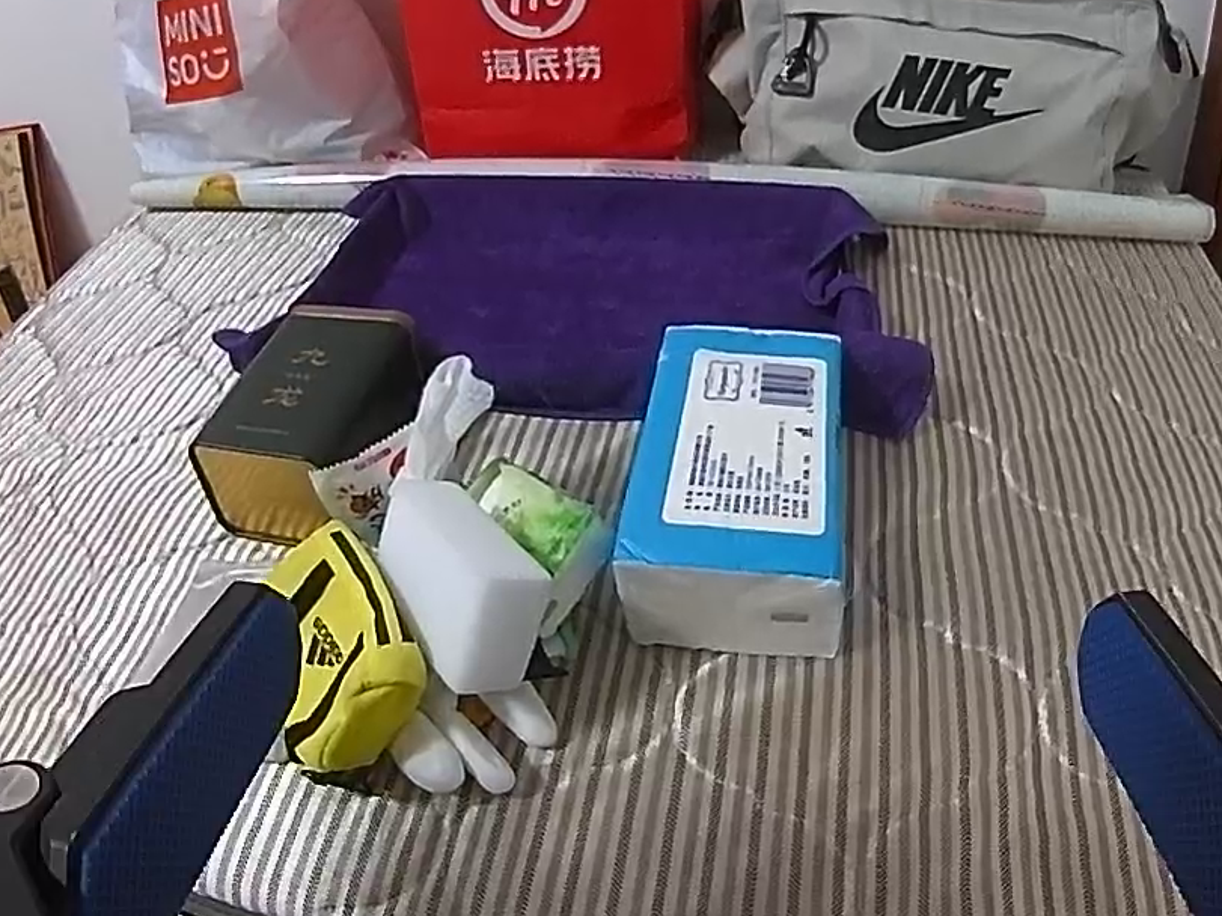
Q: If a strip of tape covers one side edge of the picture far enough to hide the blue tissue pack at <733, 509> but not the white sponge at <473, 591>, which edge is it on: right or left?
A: right
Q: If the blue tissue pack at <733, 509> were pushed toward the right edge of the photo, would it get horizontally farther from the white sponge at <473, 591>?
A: yes
